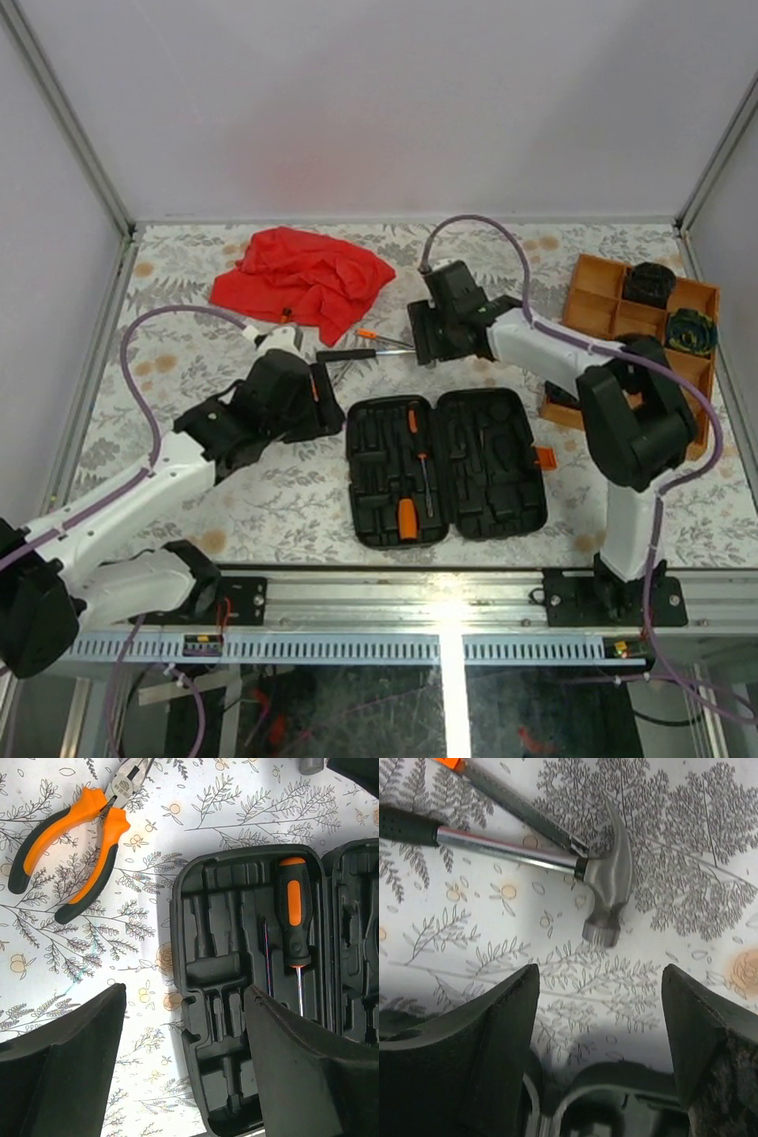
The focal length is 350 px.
[request] does the hammer located at (526, 852) fall within 5 cm of gripper tips
Options: Yes | No
[reply] No
